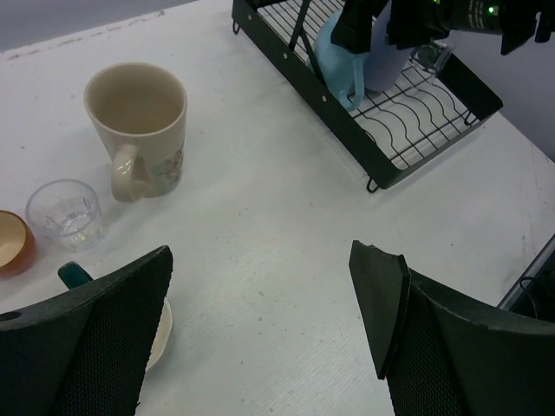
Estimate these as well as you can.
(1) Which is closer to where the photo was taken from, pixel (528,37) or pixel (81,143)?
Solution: pixel (528,37)
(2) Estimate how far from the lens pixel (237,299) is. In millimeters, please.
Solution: 395
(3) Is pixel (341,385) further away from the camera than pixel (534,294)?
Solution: no
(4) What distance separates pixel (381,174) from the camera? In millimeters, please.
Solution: 465
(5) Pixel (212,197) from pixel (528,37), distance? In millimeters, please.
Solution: 368
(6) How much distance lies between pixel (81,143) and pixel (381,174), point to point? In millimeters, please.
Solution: 401
